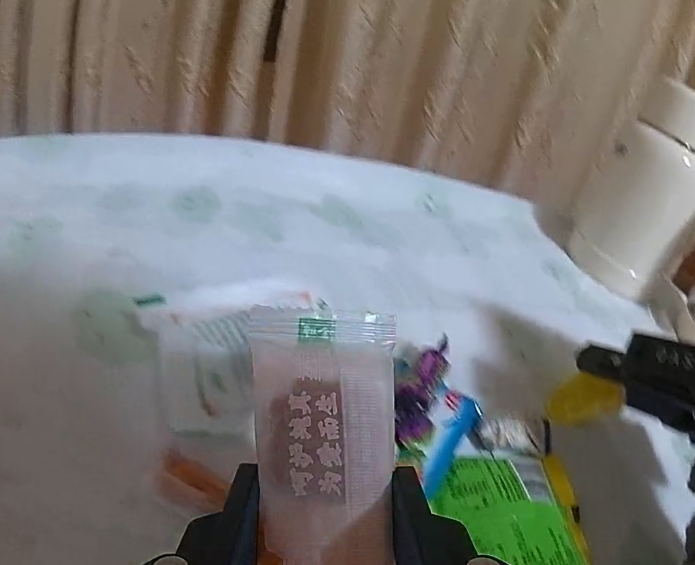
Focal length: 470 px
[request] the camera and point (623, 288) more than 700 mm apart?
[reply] No.
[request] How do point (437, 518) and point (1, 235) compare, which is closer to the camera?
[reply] point (437, 518)
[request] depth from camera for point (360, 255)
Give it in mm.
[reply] 365
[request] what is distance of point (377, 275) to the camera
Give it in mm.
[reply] 346
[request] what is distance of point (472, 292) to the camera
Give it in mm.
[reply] 362
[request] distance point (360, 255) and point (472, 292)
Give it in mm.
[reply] 92
